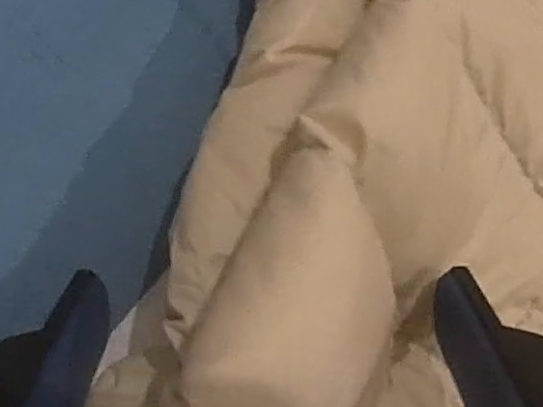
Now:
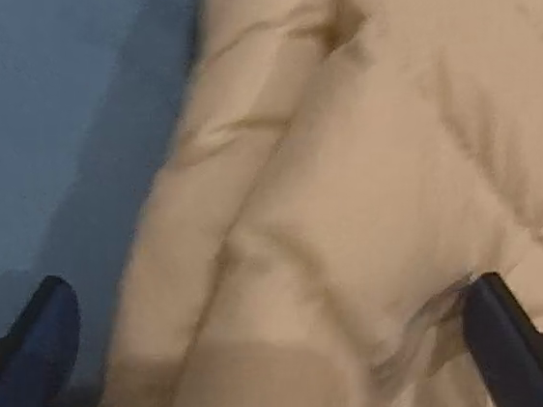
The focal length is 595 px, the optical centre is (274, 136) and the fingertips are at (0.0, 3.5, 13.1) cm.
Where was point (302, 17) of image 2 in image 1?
out of view
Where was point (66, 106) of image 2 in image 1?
[130, 41]
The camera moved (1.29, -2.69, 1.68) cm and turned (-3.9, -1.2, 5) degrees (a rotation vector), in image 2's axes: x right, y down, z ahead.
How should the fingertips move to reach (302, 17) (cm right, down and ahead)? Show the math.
In image 1: out of view, so can't triangulate
Depth by eye ~ 13.6 cm
Right of the camera = (x - centre x) * depth / focal length = (302 - 274) * 13.6 / 595 = 0.6 cm
Down from the camera = (y - centre y) * depth / focal length = (17 - 136) * 13.6 / 595 = -2.7 cm
Offset = (right, down, depth) - fingertips = (0.6, -2.7, 13.6) - (0.0, 3.5, 13.1) = (0.6, -6.2, 0.5) cm
Between the fingers? no
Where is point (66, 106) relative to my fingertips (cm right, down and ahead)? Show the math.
In image 1: (130, 41)
Lens distortion: small
With the camera's turn undone = (130, 41) rotated by (3.9, 1.2, -5) degrees = (132, 12)
Disparity in y = 12 - 106 = -94 px
Pixels from centre = 12 - 136 = -124 px
Depth = (focal length * move down - pixels from centre * move ahead) / disparity = (595 * (-2.69) - (-124) * 1.68) / (-94) = (-1600.55 - (-208.32)) / (-94) = -1392.23 / (-94) = 14.8 cm
Right of the camera ~ -5.4 cm
Down from the camera ~ -0.8 cm
Offset = (right, down, depth) - fingertips = (-5.4, -0.8, 14.8) - (0.0, 3.5, 13.1) = (-5.4, -4.3, 1.7) cm
Between the fingers? no
